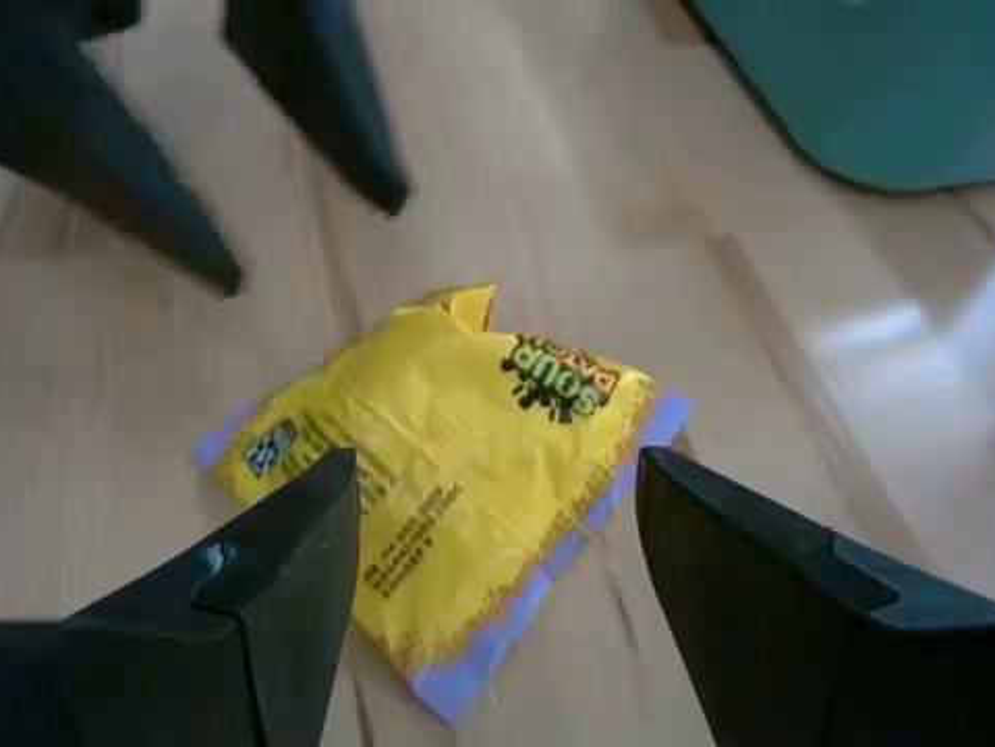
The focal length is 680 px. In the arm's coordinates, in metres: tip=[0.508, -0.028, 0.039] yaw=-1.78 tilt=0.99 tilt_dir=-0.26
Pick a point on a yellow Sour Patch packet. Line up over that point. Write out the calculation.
Yellow Sour Patch packet: at (494, 424)
Where the gripper would land: (495, 542)
Error right in the image ≈ 0.000 m
Error up in the image ≈ 0.021 m
Image right, in the arm's axes = (cos(yaw), sin(yaw)) = (cos(-1.78), sin(-1.78)) = (-0.208, -0.978)
Image up, in the arm's axes = (-sin(yaw), cos(yaw)) = (0.978, -0.208)
Move = error right * image right + error up * image up = 0.000 * (-0.208, -0.978) + 0.021 * (0.978, -0.208) = (0.021, -0.004) m
Goal = tip + move = (0.508, -0.028) + (0.021, -0.004) = (0.529, -0.032) m
Length of the move = sqrt(0.021^2 + (-0.004)^2) = 0.021 m
Lined up before the move (within 0.02 m)? 0.021 >= 0.02, so no
